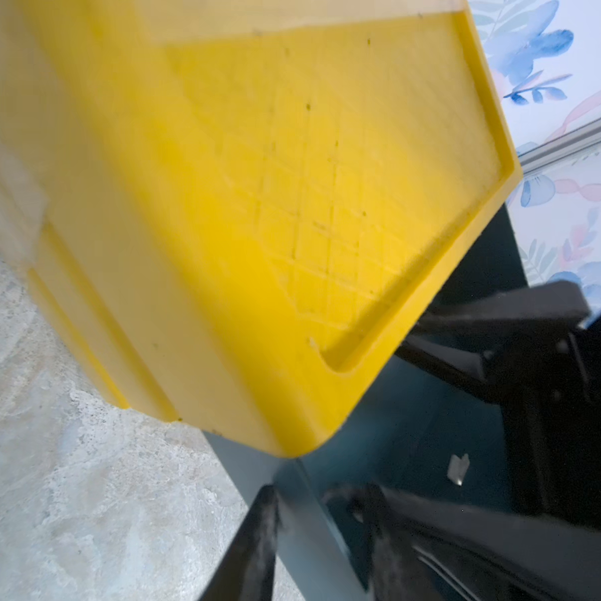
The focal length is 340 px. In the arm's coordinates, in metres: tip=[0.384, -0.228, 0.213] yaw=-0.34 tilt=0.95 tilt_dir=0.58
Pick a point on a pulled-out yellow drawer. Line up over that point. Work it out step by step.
Pulled-out yellow drawer: pixel (235, 176)
Where the gripper would land: (142, 433)
Error right in the picture ≈ -0.044 m (as if seen from straight overhead; perspective puts the point's pixel right of the landing spot)
Error up in the picture ≈ 0.062 m
Picture right, in the arm's axes = (cos(yaw), sin(yaw)) = (cos(-0.34), sin(-0.34)) = (0.943, -0.333)
Picture up, in the arm's axes = (-sin(yaw), cos(yaw)) = (0.333, 0.943)
Move = error right × picture right + error up × picture up = -0.044 × (0.943, -0.333) + 0.062 × (0.333, 0.943) = (-0.021, 0.073) m
New position = tip + move = (0.384, -0.228) + (-0.021, 0.073) = (0.363, -0.155) m
Length of the move = √((-0.021)² + 0.073²) = 0.076 m
Lined up before moving (within 0.02 m)? 0.076 ≥ 0.02, so no
